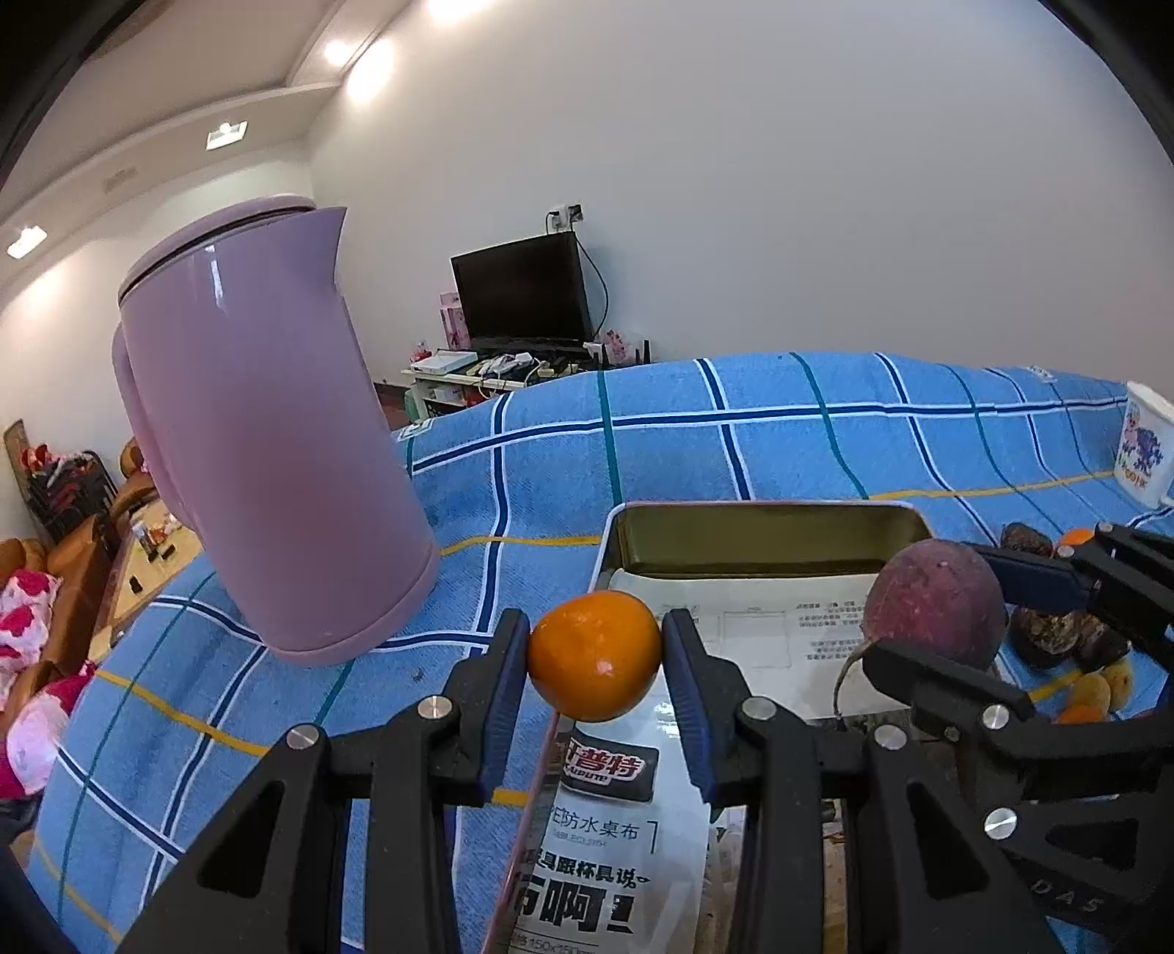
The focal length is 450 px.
<question>From the camera's viewpoint, should the purple fruit at 935,597 be moved right or left to close the sideways gap to the orange at 593,657?</question>
<answer>Left</answer>
<question>Would the tall lilac kettle at 258,422 need a longer hook than the purple fruit at 935,597 to pull it in to the camera?</question>
<answer>Yes</answer>
<question>If the camera image is displayed rotated a half-turn, which side, right or left, would the tall lilac kettle at 258,422 be on relative to the orange at 593,657?</question>
<answer>Right</answer>
<question>Suppose both were swapped for identical balls at the same spots. Which ball would appear larger, the tall lilac kettle at 258,422 or the purple fruit at 935,597?</question>
<answer>The purple fruit</answer>
